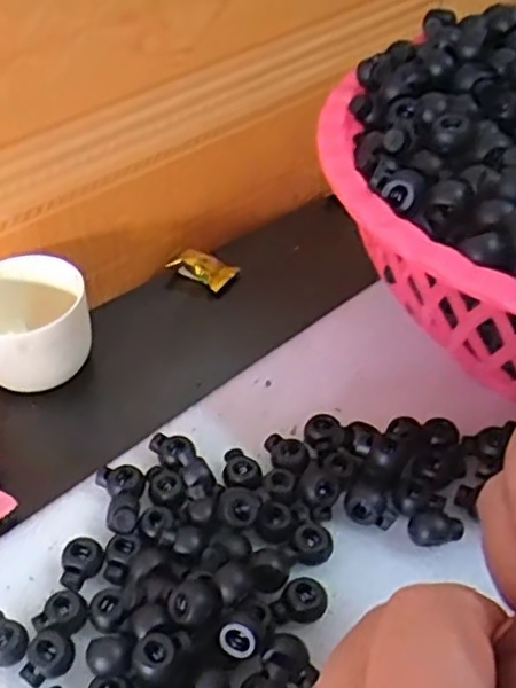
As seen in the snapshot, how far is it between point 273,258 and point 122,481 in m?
0.222

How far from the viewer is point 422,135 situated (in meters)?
0.356

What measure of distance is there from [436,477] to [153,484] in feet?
0.415

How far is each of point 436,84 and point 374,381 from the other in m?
0.144

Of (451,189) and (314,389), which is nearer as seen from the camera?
(451,189)

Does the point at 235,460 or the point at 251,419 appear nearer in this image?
the point at 235,460

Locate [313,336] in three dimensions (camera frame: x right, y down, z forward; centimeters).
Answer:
(3.0, -0.3, 42.3)

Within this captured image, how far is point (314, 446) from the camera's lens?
0.357 meters

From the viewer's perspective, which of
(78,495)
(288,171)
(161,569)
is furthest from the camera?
(288,171)

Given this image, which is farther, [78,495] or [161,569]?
[78,495]

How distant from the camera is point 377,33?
1.841 ft

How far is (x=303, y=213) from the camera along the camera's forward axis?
52.5 cm

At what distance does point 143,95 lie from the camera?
0.442 m

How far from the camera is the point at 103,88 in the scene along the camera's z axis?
16.65 inches

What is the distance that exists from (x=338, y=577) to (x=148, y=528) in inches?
3.28

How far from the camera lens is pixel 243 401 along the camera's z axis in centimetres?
39.0

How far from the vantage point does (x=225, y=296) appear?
0.480 meters

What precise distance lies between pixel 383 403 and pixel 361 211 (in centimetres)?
11.0

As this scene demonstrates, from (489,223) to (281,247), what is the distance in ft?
0.699

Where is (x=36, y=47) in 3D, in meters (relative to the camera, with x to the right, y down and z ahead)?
(-0.111, -0.146, 0.384)

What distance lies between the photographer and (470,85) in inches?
14.56

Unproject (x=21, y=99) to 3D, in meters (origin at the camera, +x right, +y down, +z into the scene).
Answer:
(-0.121, -0.124, 0.390)

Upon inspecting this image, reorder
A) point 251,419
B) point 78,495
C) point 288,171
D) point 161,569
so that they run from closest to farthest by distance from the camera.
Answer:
point 161,569
point 78,495
point 251,419
point 288,171
